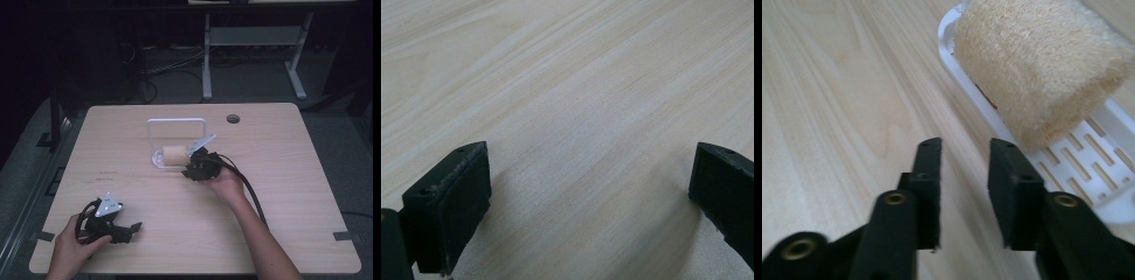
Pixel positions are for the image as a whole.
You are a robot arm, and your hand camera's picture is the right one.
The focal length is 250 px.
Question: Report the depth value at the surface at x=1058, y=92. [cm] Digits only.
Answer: 10.3

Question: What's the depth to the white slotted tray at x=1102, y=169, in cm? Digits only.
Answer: 14.6

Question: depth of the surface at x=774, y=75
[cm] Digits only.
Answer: 17.3

